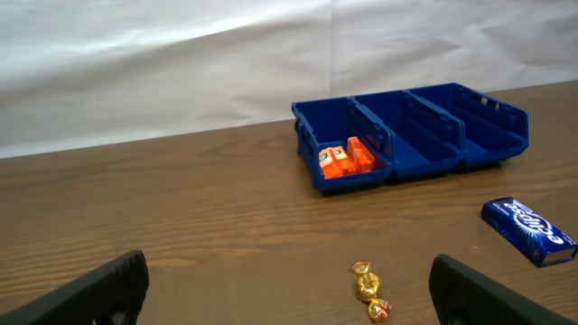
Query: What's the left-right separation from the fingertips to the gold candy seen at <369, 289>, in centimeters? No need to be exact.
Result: 7 cm to the right
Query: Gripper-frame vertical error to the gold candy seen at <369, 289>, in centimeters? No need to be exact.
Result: 14 cm down
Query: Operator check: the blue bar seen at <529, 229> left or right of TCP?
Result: Right
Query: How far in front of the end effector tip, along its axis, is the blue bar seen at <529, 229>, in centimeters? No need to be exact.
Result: 17 cm
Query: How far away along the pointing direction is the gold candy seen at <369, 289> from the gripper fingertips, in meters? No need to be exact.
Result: 0.12 m
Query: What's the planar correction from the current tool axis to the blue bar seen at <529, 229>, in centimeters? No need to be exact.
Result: 23 cm to the right, 11 cm down
